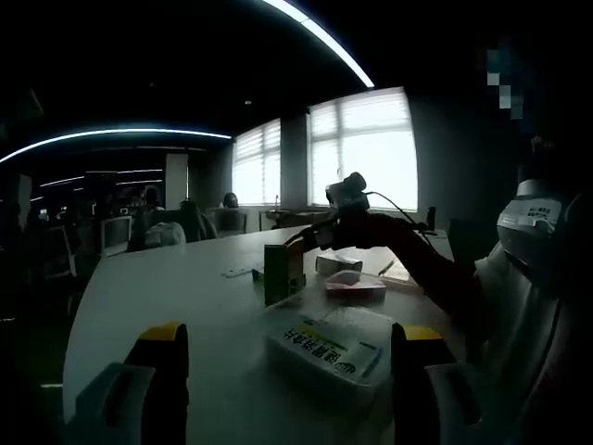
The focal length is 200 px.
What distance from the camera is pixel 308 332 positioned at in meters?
0.205

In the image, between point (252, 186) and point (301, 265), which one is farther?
point (252, 186)

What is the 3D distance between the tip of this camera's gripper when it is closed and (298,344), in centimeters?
8.7

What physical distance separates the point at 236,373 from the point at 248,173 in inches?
187.49

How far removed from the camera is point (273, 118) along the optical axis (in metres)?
3.655

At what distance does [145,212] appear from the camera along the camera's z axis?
44.72 inches

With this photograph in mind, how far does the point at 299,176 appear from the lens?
3.411 m

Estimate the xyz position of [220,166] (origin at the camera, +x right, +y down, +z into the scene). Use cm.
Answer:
(-216.2, -206.9, 526.9)

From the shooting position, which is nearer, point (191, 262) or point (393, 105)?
point (191, 262)

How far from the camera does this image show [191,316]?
0.320 m

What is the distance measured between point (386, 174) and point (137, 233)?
282.4 centimetres

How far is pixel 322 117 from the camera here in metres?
2.912

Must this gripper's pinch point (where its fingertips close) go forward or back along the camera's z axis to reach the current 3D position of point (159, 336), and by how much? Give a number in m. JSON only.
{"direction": "back", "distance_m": 0.051}

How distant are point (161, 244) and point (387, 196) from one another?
2.608m

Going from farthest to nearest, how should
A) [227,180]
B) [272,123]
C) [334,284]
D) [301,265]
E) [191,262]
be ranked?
[227,180] → [272,123] → [191,262] → [334,284] → [301,265]

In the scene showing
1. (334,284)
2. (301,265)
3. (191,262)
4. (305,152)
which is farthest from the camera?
(305,152)

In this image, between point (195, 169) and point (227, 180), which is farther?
point (195, 169)

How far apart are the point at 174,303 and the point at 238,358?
22.6 centimetres

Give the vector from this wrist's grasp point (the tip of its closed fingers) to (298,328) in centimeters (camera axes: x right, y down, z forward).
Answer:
(0.9, 5.7, 8.8)

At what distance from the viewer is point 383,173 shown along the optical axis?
2.425 m

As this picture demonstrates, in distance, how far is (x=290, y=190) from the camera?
11.832 feet

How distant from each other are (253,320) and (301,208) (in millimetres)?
3226

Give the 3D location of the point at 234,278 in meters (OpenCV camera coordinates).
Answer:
(-0.163, 0.117, 0.523)

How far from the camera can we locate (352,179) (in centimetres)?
32.2

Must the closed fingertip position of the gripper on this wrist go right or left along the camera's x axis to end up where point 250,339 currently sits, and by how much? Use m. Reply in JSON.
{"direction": "left", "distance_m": 0.064}

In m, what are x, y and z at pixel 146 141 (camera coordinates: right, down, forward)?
(-3.919, -2.547, 3.711)

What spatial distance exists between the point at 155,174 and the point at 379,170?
605.2 cm
